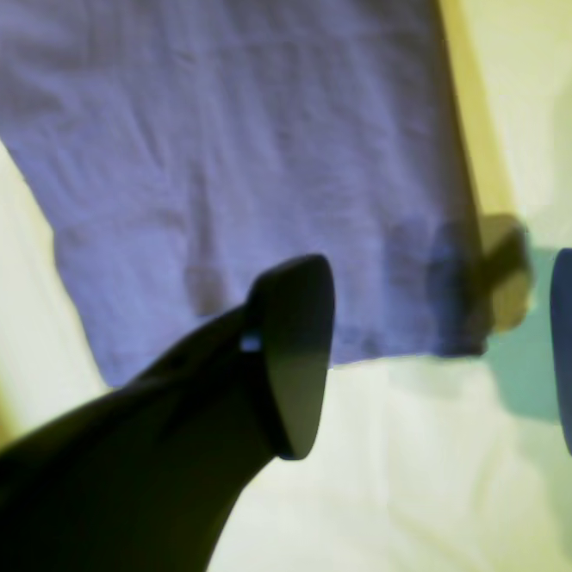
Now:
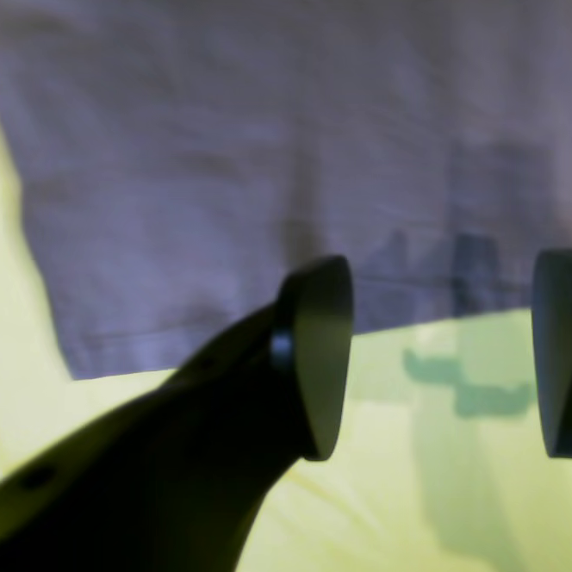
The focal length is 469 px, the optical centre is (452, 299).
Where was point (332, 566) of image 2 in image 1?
out of view
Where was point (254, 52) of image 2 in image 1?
[392, 59]
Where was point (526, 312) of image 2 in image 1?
out of view
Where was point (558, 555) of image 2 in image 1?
out of view
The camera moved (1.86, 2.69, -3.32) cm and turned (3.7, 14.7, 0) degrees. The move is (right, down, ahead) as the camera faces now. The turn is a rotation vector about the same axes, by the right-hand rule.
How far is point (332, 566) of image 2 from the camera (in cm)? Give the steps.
Same point in image 1: out of view, so can't triangulate
Depth ≈ 25.8 cm
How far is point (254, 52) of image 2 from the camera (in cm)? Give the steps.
Same point in image 1: (392, 59)
Lens distortion: small
Without the rotation = (392, 59) rotated by (-3.7, -14.7, 0) degrees = (267, 81)
Parallax in y = 81 - 52 = 29 px
Pixels from centre = 81 - 299 = -218 px
Depth = (focal length · move down - pixels from centre · move ahead) / parallax = (469 · 2.69 - (-218) · (-3.32)) / 29 = (1261.61 - 723.76) / 29 = 537.85 / 29 = 18.5 cm
